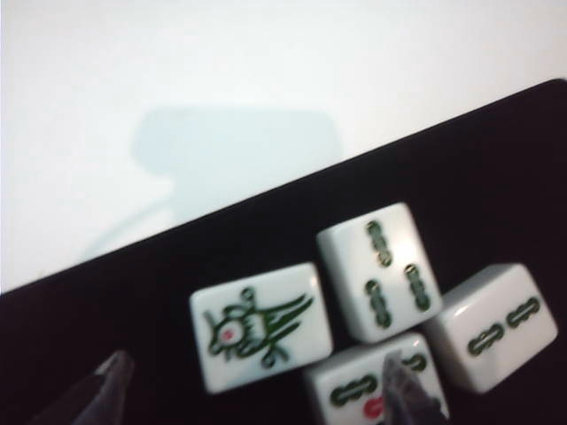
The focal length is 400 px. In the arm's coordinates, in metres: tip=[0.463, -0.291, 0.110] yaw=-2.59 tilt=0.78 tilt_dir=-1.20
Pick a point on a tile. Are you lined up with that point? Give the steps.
Tile: pixel (260, 325)
Spot straight below the gripper: (240, 358)
Gap right in the image ≈ 0.007 m
Gap up in the image ≈ 0.011 m
Image right, in the arm's axes = (cos(yaw), sin(yaw)) = (cos(-2.59), sin(-2.59)) = (-0.852, -0.524)
Image up, in the arm's axes = (-sin(yaw), cos(yaw)) = (0.524, -0.852)
Move = gap right × image right + gap up × image up = 0.007 × (-0.852, -0.524) + 0.011 × (0.524, -0.852) = (0.000, -0.013) m
Goal = tip + move = (0.463, -0.291) + (0.000, -0.013) = (0.463, -0.304) m
Distance to move = √(0.000² + (-0.013)²) = 0.013 m
Lined up (within 0.02 m)? 0.013 < 0.02, so yes
